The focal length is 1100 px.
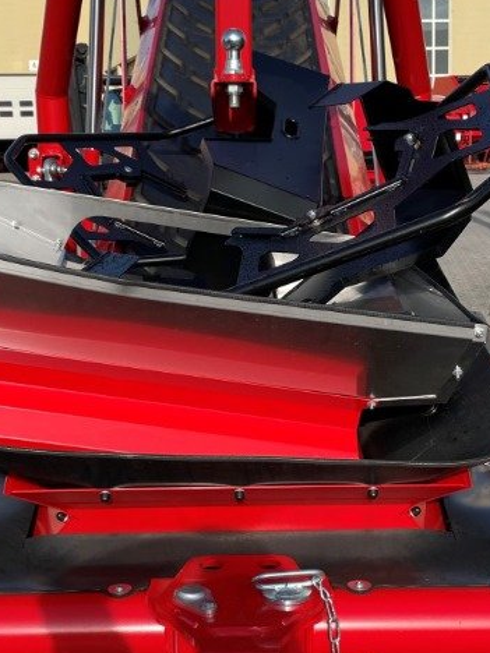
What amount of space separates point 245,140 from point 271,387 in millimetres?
1783

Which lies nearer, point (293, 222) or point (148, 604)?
point (148, 604)

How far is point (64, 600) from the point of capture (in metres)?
2.30

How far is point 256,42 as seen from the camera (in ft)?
17.2

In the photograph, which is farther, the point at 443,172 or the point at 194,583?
the point at 443,172

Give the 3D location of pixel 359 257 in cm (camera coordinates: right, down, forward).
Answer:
(28, -17, 267)

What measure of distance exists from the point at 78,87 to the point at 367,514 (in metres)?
3.51

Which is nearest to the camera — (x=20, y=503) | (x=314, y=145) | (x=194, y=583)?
(x=194, y=583)

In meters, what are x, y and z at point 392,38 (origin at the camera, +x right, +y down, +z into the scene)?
(0.62, -1.21, 4.70)

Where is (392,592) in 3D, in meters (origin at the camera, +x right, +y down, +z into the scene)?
(0.31, 0.56, 2.29)

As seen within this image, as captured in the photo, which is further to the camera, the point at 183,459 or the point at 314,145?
the point at 314,145

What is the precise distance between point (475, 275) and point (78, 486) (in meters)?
11.7

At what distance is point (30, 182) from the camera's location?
3.86m

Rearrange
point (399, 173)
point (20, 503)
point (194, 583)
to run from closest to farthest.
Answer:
point (194, 583), point (20, 503), point (399, 173)

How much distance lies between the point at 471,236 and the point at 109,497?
50.6 ft

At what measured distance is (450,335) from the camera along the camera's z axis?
2.29 metres

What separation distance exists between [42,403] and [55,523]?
42cm

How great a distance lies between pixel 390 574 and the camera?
2.39 metres

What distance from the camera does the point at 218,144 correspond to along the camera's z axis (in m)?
3.91

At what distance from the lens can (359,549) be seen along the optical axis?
254 cm

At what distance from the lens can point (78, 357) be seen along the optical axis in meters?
2.32

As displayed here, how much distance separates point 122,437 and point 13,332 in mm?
333

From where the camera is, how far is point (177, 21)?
533 centimetres
